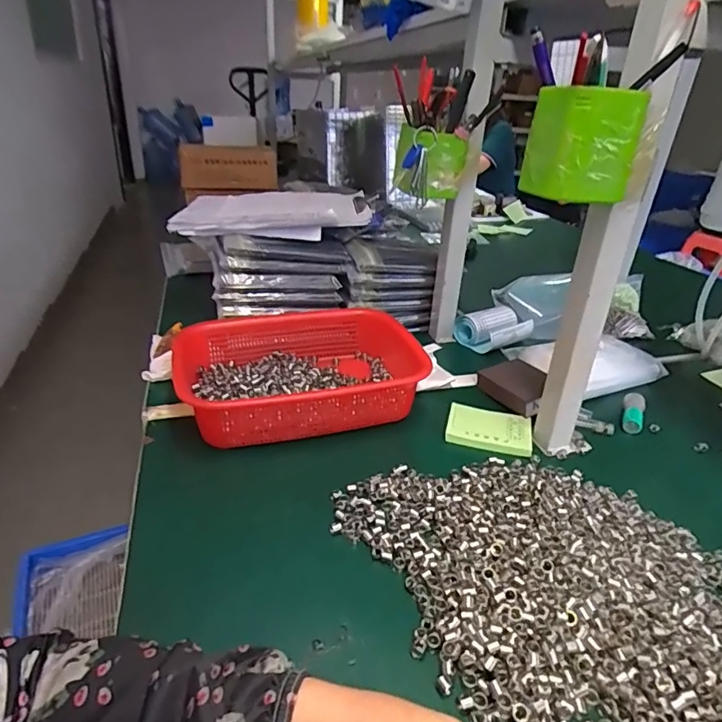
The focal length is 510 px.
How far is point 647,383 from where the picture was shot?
28.30 inches

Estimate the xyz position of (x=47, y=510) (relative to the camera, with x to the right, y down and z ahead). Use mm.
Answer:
(-1210, 576, 1947)

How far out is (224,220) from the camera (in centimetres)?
74.9

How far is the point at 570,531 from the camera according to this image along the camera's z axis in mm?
440

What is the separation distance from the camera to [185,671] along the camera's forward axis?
268mm

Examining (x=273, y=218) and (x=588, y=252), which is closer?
(x=588, y=252)

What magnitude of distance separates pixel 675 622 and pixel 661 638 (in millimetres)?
24

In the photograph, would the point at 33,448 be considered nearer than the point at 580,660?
No

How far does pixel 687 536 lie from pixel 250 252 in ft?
2.05

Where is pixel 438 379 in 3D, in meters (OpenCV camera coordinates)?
(0.105, 0.025, 0.684)

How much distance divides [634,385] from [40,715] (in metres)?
0.72

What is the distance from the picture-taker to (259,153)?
4.773 feet

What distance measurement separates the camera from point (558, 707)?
0.32m

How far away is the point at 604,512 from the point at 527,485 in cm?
7.1

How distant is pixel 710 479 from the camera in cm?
56.5

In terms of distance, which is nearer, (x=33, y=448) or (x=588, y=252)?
(x=588, y=252)

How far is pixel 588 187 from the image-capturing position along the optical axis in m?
0.41

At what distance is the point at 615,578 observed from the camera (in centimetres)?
39.5

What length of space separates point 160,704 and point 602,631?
29.5cm

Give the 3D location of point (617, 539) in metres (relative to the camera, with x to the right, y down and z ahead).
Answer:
(0.223, 0.156, 0.439)

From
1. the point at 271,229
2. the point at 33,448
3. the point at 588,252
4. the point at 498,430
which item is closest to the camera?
the point at 588,252

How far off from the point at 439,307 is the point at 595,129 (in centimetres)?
45.2

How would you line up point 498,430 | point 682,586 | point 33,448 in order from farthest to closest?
point 33,448
point 498,430
point 682,586
